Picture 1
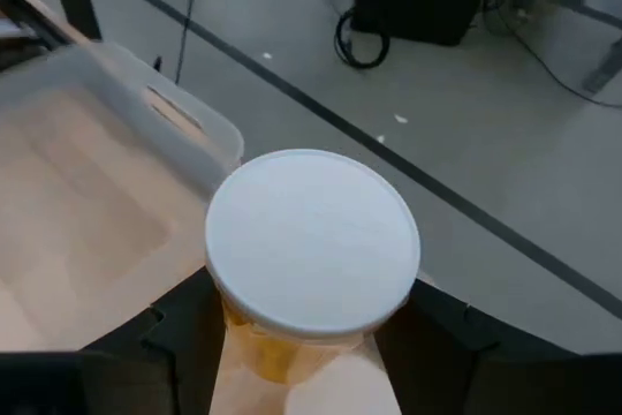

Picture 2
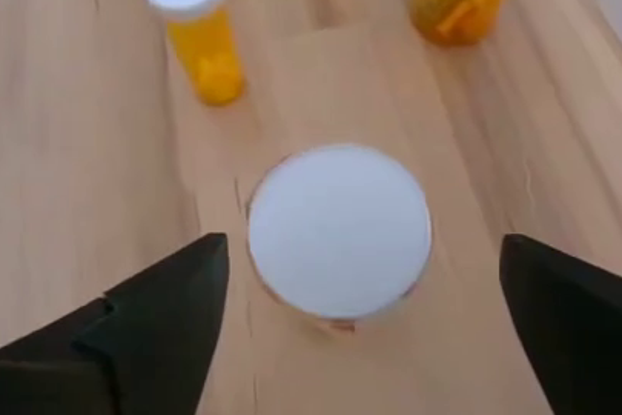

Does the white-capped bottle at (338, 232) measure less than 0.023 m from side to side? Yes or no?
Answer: No.
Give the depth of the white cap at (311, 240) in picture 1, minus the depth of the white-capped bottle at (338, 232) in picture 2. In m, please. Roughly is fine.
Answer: -0.04
